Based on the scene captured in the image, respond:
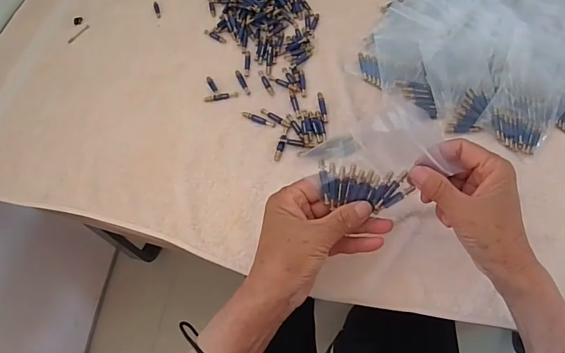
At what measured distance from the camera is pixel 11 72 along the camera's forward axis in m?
0.581

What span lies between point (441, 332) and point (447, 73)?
1.359ft

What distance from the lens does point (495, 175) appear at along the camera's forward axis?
296mm

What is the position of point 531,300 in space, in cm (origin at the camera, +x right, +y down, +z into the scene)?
(18.6, 9.1, 27.2)

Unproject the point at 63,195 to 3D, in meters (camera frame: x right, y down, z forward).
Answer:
(-0.262, 0.016, 0.463)

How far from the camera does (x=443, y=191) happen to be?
1.022ft

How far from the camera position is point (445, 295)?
367mm

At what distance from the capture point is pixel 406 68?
46.6 centimetres

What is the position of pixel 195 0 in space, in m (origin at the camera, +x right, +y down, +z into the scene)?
(-0.132, -0.258, 0.582)

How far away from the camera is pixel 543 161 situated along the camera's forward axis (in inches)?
16.30

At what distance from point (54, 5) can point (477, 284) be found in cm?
78.0

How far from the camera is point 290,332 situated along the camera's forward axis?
1.989 ft

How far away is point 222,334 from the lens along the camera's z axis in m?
0.304

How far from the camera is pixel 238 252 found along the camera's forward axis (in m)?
0.410
